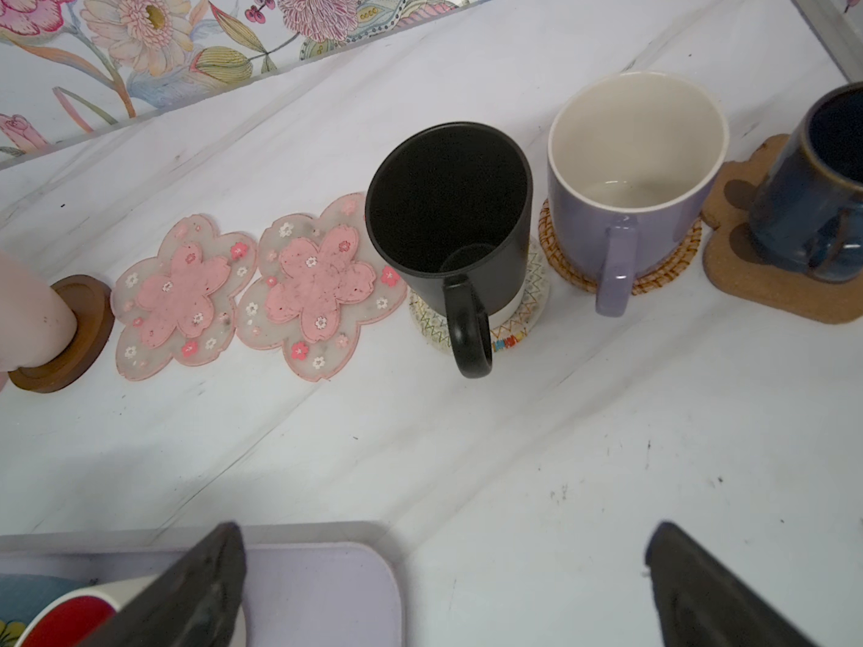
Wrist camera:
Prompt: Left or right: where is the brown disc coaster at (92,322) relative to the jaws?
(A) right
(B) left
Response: B

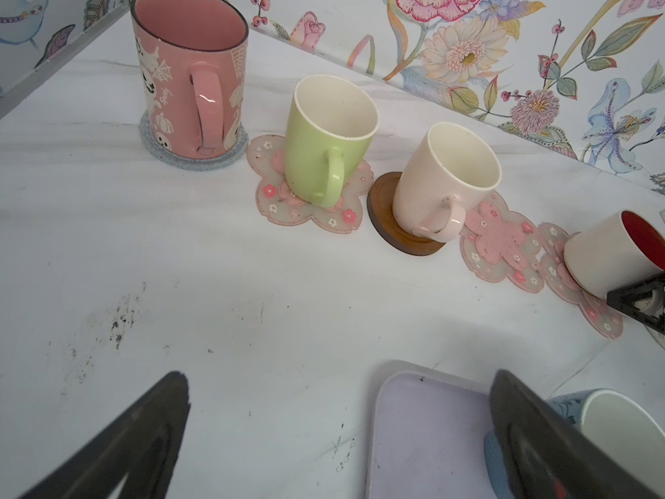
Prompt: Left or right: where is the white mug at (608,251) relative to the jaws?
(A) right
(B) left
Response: A

